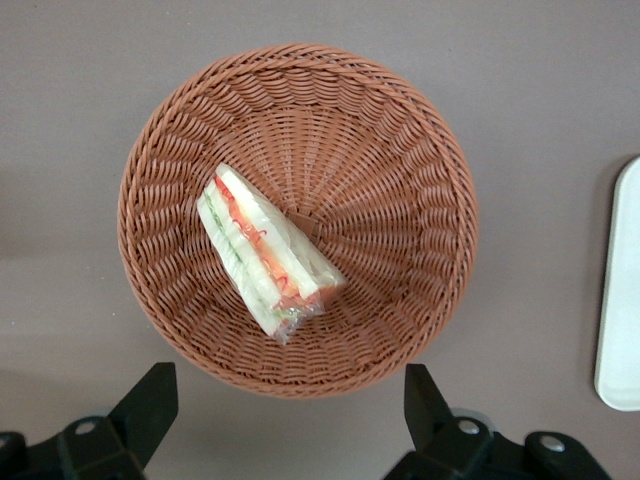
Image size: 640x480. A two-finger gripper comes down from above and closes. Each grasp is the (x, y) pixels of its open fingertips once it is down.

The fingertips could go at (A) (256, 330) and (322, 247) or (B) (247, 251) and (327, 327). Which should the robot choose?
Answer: A

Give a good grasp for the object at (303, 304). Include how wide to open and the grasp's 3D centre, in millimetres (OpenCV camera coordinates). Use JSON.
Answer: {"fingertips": [[233, 307], [300, 222]], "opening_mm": 80, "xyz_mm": [-40, 15, 276]}

